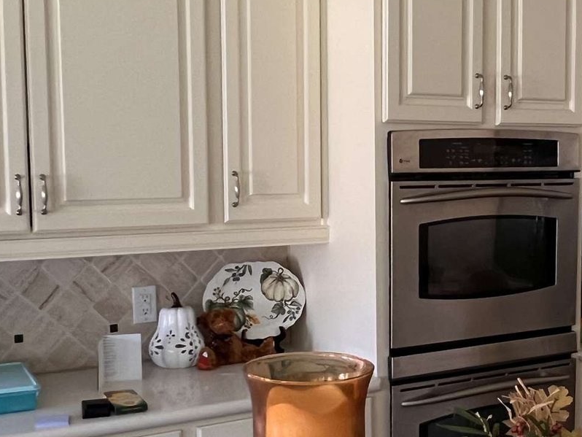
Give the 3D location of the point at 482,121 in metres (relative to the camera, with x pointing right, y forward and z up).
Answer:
(0.57, 2.63, 0.29)

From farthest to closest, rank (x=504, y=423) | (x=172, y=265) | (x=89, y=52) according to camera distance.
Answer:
(x=172, y=265) → (x=89, y=52) → (x=504, y=423)

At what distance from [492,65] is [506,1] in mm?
197

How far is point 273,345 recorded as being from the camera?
2874mm

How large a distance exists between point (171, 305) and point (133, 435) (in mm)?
646

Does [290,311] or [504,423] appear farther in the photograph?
[290,311]

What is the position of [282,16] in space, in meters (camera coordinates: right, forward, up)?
(-0.02, 2.66, 0.59)

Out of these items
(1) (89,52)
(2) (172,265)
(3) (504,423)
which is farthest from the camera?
(2) (172,265)

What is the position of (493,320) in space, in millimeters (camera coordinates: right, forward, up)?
(611, 2659, -309)

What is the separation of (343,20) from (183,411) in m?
1.18

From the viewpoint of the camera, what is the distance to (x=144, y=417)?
2313 millimetres

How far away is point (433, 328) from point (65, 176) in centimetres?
108

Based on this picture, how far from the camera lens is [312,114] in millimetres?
2709

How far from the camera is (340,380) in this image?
93 cm

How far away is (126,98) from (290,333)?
0.98 metres

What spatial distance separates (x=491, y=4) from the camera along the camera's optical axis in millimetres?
2631

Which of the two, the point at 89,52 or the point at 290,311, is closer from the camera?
the point at 89,52

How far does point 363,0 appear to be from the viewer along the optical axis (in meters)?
2.50

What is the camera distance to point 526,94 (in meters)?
2.70

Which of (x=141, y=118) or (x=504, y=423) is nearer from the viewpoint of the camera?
(x=504, y=423)

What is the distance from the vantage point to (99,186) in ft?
8.00

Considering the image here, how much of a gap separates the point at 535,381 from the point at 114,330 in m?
1.32

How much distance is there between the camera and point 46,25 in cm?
237
